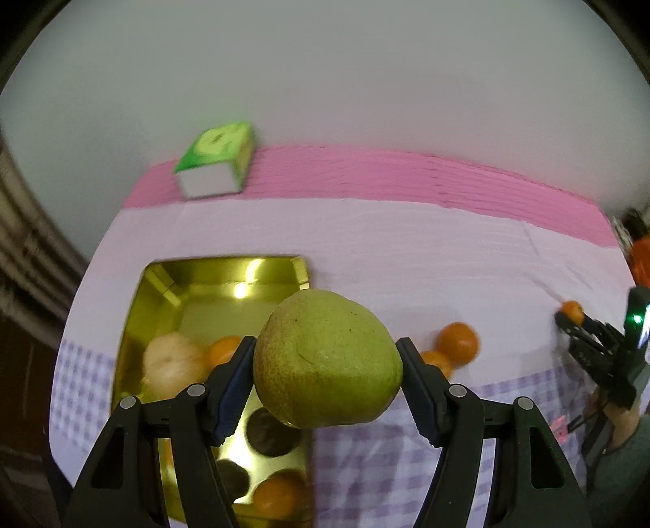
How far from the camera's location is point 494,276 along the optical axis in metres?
0.27

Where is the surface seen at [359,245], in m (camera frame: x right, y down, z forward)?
(0.039, -0.033, 0.286)

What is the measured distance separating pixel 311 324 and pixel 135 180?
0.62 m

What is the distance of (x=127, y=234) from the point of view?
30.2 cm

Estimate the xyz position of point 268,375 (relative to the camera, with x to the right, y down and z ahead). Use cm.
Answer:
(-2.1, 3.8, 8.7)

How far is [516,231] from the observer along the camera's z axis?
0.31 meters

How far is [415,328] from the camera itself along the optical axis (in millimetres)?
232

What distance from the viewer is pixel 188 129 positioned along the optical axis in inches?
14.15

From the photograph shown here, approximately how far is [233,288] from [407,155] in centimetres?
36.3

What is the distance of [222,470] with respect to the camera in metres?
0.15

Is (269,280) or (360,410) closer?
(360,410)

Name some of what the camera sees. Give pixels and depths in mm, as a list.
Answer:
- golden tin box (195, 280): 246 mm
- large green pear (325, 362): 83 mm
- pale pear (173, 366): 162 mm

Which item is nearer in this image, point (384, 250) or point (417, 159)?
point (384, 250)

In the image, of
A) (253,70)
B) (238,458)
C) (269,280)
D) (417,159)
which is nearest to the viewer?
(238,458)

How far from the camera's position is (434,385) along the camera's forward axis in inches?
3.05

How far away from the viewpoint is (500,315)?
0.24 metres

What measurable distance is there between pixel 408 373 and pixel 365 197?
28.4 centimetres

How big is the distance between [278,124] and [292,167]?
0.09 m
